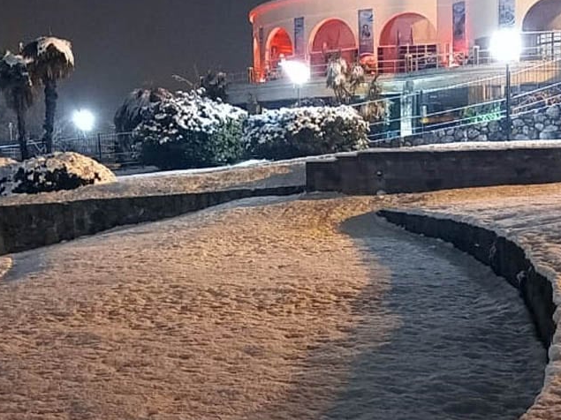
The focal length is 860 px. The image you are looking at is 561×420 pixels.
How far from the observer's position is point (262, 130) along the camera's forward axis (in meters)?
21.5

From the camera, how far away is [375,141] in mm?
21576

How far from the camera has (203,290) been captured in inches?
289

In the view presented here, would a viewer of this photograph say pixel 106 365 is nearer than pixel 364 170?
Yes

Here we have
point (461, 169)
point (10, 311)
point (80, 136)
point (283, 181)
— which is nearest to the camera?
point (10, 311)

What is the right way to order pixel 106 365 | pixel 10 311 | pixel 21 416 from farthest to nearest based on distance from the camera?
1. pixel 10 311
2. pixel 106 365
3. pixel 21 416

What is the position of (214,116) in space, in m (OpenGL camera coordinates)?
(-1.64, 2.35, -21.58)

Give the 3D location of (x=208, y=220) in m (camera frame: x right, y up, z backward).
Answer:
(-1.02, -0.15, -12.38)

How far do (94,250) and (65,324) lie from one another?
4263mm

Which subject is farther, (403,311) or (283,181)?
(283,181)

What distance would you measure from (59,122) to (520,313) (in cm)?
5197

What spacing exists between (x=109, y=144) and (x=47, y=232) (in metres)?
15.5

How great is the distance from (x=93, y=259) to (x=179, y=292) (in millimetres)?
2600

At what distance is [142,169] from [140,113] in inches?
180

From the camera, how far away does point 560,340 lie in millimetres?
3867

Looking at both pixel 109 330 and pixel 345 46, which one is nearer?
pixel 109 330

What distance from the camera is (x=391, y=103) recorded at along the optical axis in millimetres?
28674

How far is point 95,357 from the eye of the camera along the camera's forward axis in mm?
5407

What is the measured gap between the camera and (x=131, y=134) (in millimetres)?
26941

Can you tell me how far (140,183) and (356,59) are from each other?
20219mm

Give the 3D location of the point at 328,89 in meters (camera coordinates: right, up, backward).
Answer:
(1.77, 4.47, -31.79)

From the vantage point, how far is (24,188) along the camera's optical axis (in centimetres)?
1719

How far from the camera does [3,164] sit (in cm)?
1792
